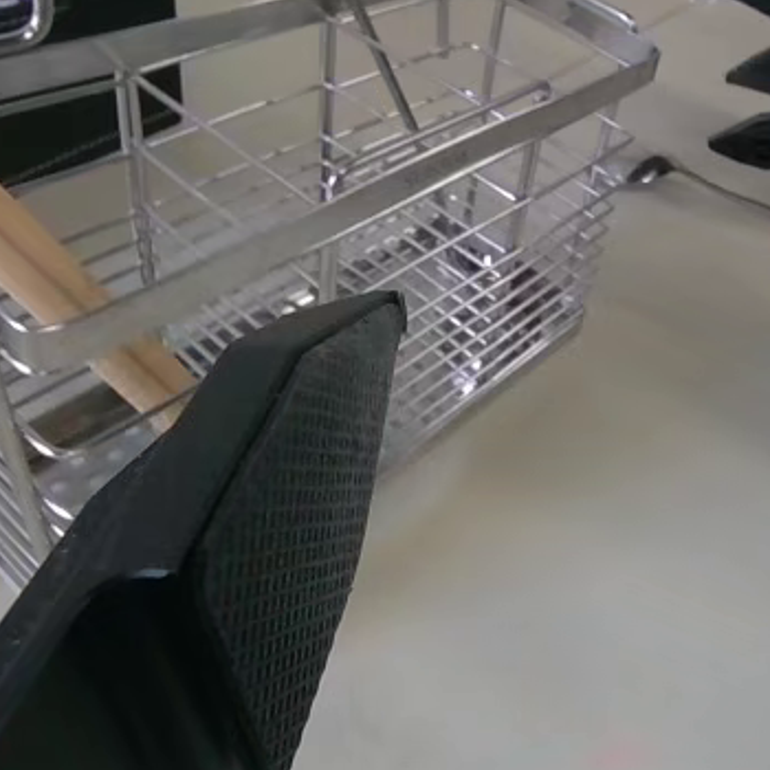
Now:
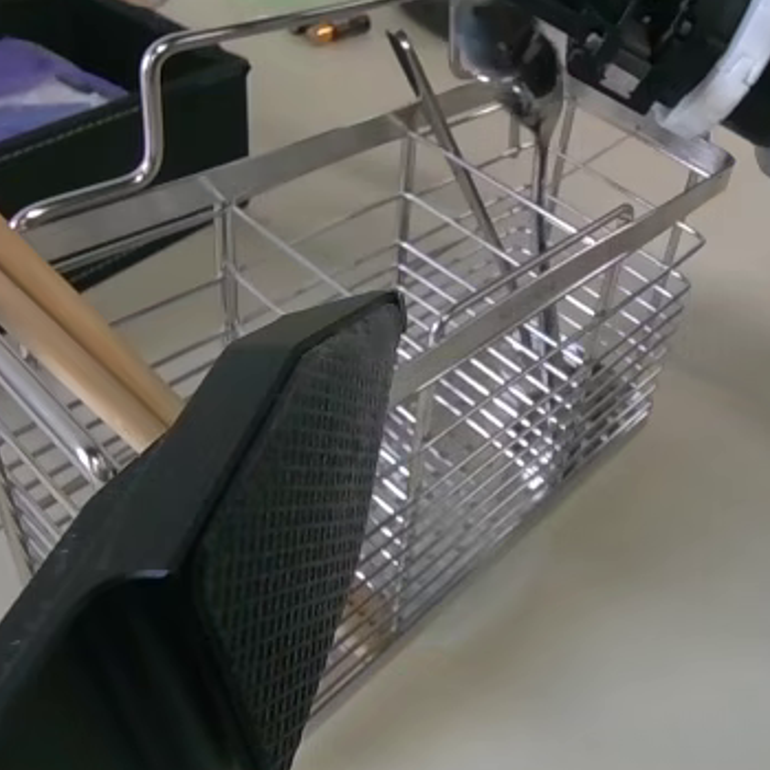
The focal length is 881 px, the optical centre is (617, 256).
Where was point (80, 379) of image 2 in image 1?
out of view
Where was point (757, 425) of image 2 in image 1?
[692, 336]
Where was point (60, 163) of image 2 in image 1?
out of view
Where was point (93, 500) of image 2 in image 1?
on the gripper
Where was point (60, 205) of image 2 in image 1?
out of view
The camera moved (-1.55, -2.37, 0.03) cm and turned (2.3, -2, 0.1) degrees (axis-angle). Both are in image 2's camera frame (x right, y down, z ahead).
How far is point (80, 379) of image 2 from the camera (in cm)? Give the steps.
Match in image 1: out of view, so can't triangulate
Depth ≈ 19.4 cm
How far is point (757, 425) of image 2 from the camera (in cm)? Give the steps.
Match in image 1: (692, 336)
Lens distortion: small
Corrected for the turn = (692, 336) rotated by (-2.3, 2, -0.1) degrees = (724, 372)
Shift in y = 372 - 425 = -53 px
Pixels from centre = 372 - 256 = 116 px
Depth = (focal length × move down - pixels from centre × move ahead) / shift = (881 × (-2.37) - 116 × 0.03) / (-53) = (-2087.97 - 3.48) / (-53) = -2091.45 / (-53) = 39.5 cm
